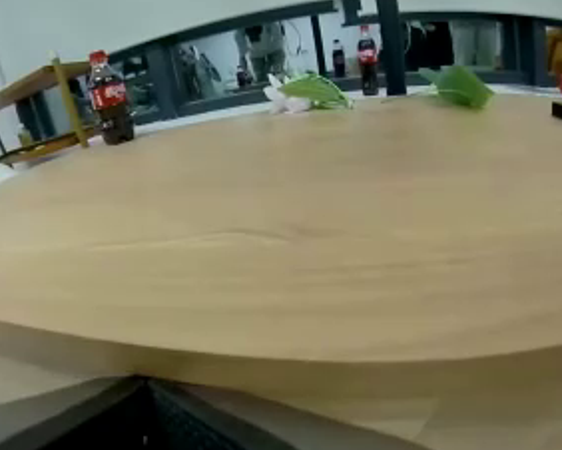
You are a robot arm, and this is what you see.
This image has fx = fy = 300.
Need the closer of the point at column 246, row 333 and the tabletop at column 377, row 259 to the camera. Return JSON.
=> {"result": "point at column 246, row 333"}
What is the depth value of the point at column 90, row 24, in cm? Return JSON.
=> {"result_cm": 100.2}
How much distance separates the camera from the point at column 88, row 18, in cm? Return JSON.
=> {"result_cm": 99.0}
For this image, determine the depth of the point at column 66, row 40. In cm, please. Return JSON.
=> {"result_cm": 102.0}
For this image, determine the depth of the point at column 395, row 152. In cm, please. Return JSON.
=> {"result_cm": 21.6}
How far does the point at column 369, row 112 lie from the point of view of this shot, in cm? Return JSON.
=> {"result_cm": 37.6}
From where this photo was taken, how far away is the point at column 321, row 253, in cm? Return JSON.
=> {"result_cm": 11.3}
